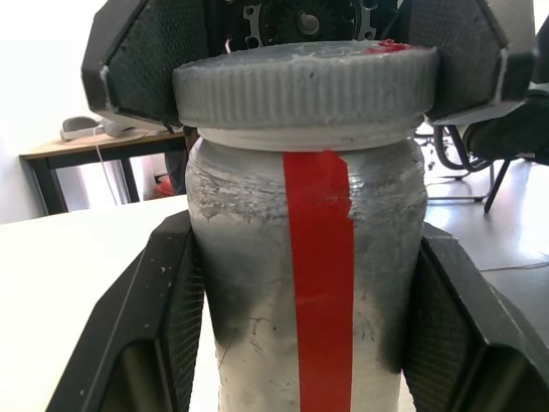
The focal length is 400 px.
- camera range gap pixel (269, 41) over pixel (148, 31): 1.5 inches
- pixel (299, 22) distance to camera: 4.2 inches
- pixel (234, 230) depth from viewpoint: 2.6 inches
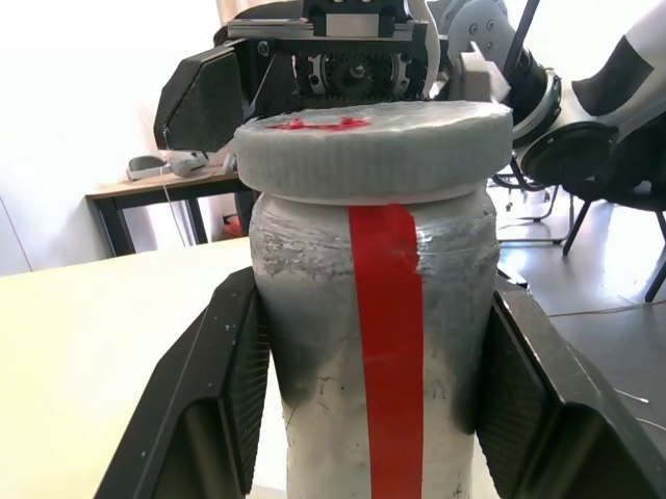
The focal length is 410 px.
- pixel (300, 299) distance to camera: 2.7 inches
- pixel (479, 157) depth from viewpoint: 2.5 inches
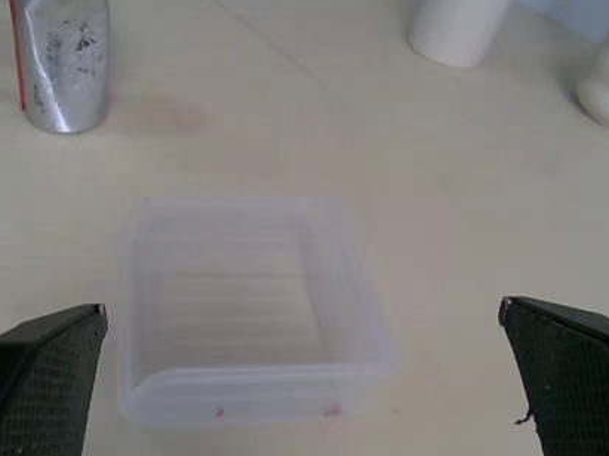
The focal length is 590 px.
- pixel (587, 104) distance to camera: 21.1 inches
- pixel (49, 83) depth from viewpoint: 12.8 inches
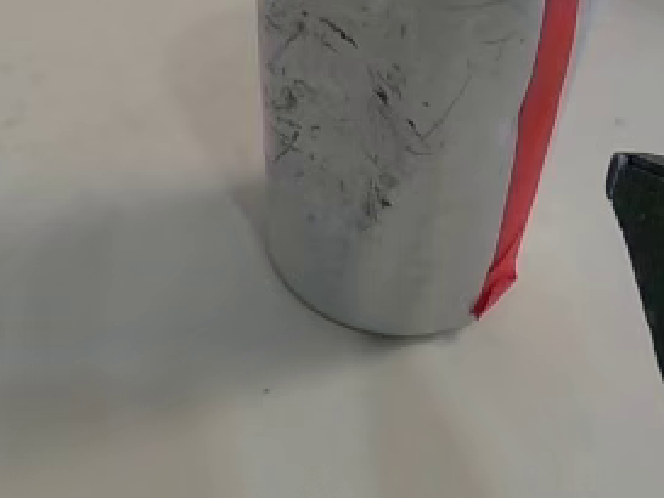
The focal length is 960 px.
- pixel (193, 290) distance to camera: 7.2 inches
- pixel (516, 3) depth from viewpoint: 5.1 inches
